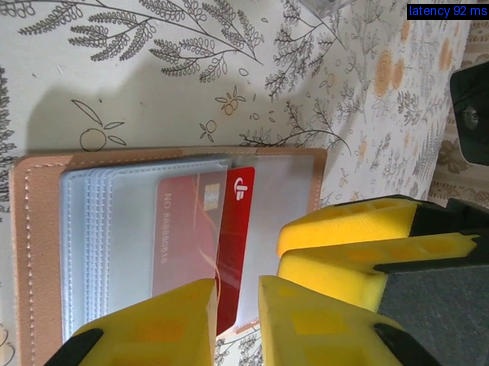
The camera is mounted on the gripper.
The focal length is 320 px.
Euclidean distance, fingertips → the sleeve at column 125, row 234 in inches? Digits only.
1.7
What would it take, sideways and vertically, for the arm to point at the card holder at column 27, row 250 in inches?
left 2.4 / up 0.5
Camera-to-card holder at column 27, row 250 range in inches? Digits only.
3.6
